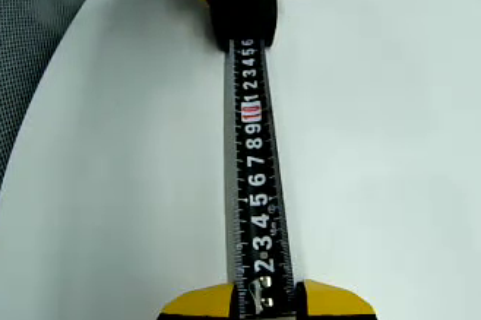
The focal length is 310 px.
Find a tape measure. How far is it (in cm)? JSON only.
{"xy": [262, 276], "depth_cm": 11.6}
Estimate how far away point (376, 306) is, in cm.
11.5
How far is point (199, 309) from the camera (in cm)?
7.9
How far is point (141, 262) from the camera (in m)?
0.128
